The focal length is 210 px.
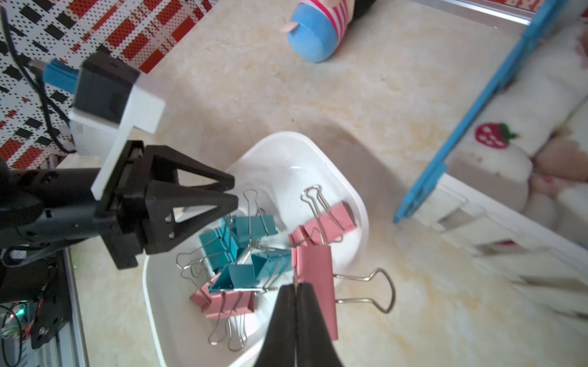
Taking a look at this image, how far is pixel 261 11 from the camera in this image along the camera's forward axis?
17.92 inches

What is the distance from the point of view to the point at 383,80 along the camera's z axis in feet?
0.997

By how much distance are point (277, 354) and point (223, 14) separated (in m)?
0.630

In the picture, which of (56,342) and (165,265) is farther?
(56,342)

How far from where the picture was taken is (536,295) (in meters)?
0.177

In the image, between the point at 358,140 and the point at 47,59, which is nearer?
the point at 358,140

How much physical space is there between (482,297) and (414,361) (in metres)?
0.084

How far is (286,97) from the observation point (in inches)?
13.86

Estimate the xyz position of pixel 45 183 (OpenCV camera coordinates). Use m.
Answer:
(-0.190, 0.000, 0.162)

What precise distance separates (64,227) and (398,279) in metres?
0.301

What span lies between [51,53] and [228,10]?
0.387 meters

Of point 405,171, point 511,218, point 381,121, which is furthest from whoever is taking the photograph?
point 381,121

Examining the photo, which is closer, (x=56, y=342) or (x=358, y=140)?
(x=358, y=140)

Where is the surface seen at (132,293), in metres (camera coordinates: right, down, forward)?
(-0.248, 0.156, 0.327)

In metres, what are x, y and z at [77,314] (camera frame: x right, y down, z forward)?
(-0.351, 0.198, 0.345)

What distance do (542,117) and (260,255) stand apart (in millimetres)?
285

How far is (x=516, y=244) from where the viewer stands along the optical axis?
0.463ft

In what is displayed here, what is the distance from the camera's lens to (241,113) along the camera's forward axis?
0.374 metres

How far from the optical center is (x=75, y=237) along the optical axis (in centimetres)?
17.7

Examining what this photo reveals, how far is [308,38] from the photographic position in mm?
299

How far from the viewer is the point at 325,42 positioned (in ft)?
0.974

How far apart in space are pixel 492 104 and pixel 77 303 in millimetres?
622

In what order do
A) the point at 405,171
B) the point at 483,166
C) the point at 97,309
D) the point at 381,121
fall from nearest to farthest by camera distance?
the point at 483,166 < the point at 405,171 < the point at 381,121 < the point at 97,309
